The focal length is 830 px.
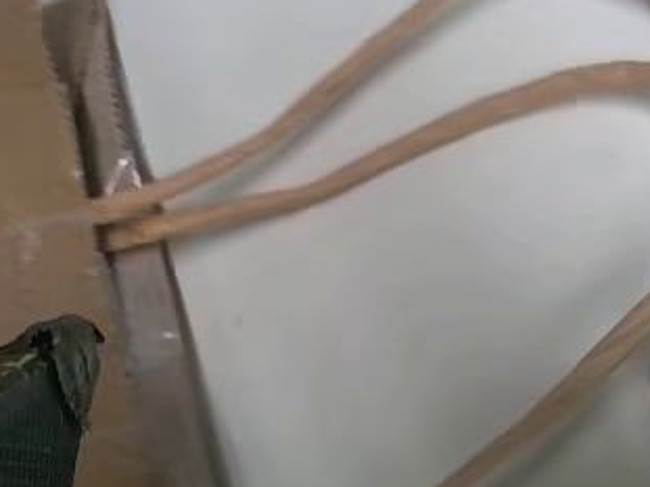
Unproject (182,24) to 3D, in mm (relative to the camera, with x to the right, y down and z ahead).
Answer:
(-25, -39, 147)

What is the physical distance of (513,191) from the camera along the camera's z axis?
11.7 centimetres

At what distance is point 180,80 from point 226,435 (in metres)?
0.06

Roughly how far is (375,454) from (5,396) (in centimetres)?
5.1

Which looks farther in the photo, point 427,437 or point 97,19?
point 97,19

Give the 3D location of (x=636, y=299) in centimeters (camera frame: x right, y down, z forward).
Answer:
(4.0, 0.7, 10.7)

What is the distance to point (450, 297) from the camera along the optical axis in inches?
4.50

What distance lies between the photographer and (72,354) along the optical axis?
94 mm

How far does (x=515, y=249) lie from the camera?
0.11 metres

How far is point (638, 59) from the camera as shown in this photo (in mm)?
117

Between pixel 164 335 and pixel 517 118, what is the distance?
6.1 centimetres

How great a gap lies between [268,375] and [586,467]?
0.04m

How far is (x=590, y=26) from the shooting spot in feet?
0.40

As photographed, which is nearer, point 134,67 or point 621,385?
point 621,385

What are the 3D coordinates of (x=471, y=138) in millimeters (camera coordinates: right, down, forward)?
(21, -15, 121)

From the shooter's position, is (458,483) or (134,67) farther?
(134,67)

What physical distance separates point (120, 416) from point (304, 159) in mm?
48

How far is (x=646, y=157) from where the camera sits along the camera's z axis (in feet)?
0.37

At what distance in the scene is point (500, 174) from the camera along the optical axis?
0.389 feet

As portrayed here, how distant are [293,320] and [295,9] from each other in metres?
0.05

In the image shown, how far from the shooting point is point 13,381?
7.9 cm
